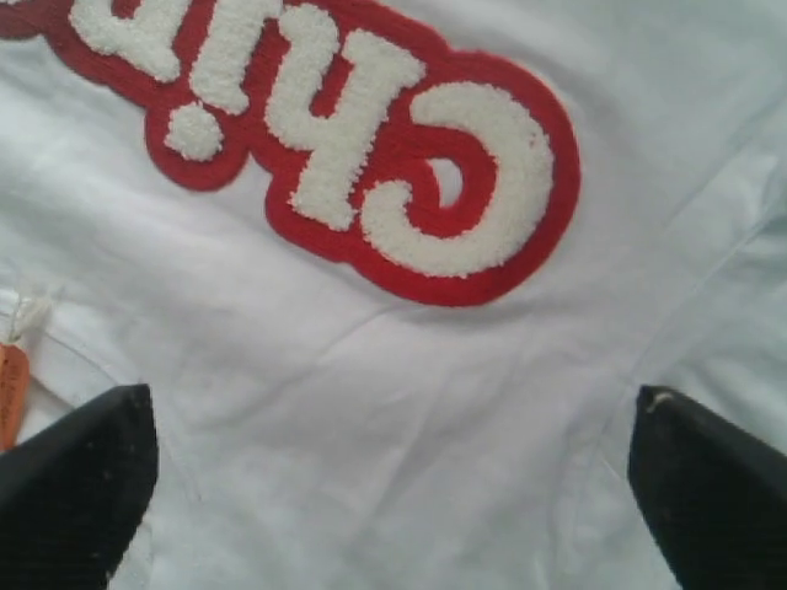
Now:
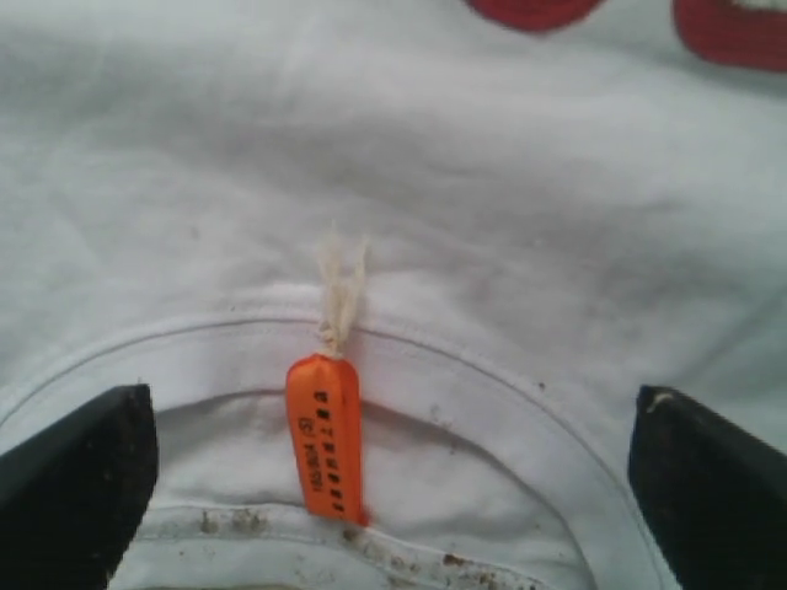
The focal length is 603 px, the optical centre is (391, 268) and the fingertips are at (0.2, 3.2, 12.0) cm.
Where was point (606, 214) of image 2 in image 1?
[195, 307]
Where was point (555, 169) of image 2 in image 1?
[172, 271]
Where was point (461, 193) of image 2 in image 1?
[122, 269]
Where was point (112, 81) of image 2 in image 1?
out of view
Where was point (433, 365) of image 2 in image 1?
[83, 368]
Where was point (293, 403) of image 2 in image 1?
out of view
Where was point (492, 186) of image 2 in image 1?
[138, 270]
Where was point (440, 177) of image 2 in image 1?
[112, 255]
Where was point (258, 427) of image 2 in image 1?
out of view
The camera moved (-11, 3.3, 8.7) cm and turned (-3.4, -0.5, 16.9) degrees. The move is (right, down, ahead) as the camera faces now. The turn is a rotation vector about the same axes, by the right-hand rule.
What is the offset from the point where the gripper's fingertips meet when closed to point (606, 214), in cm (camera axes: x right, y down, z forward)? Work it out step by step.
Match in image 1: (195, 307)
Lens distortion: small
With the camera's turn undone = (195, 307) rotated by (3.4, 0.5, -16.9) degrees = (216, 326)
Disparity in x = 216 - 606 = -390 px
Pixels from centre = 216 - 391 = -175 px
Depth = (focal length * move right - pixels from centre * move ahead) / disparity = (603 * (-11) - (-175) * 8.7) / (-390) = (-6633 - (-1522.5)) / (-390) = -5110.5 / (-390) = 13.1 cm
Right of the camera = (x - centre x) * depth / focal length = (606 - 391) * 13.1 / 603 = 4.7 cm
Down from the camera = (y - centre y) * depth / focal length = (214 - 268) * 13.1 / 603 = -1.2 cm
Offset = (right, down, depth) - fingertips = (4.7, -1.2, 13.1) - (0.2, 3.2, 12.0) = (4.5, -4.4, 1.1) cm
If I closed now, would that point be between the fingertips? no
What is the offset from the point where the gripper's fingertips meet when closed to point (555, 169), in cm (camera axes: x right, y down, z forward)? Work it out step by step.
Match in image 1: (172, 271)
Lens distortion: small
With the camera's turn undone = (172, 271) rotated by (3.4, 0.5, -16.9) degrees = (183, 298)
Disparity in x = 183 - 555 = -372 px
Pixels from centre = 183 - 391 = -208 px
Depth = (focal length * move right - pixels from centre * move ahead) / disparity = (603 * (-11) - (-208) * 8.7) / (-372) = (-6633 - (-1809.6)) / (-372) = -4823.4 / (-372) = 13.0 cm
Right of the camera = (x - centre x) * depth / focal length = (555 - 391) * 13.0 / 603 = 3.5 cm
Down from the camera = (y - centre y) * depth / focal length = (169 - 268) * 13.0 / 603 = -2.1 cm
Offset = (right, down, depth) - fingertips = (3.5, -2.1, 13.0) - (0.2, 3.2, 12.0) = (3.3, -5.3, 1.0) cm
If I closed now, would that point be between the fingertips? no
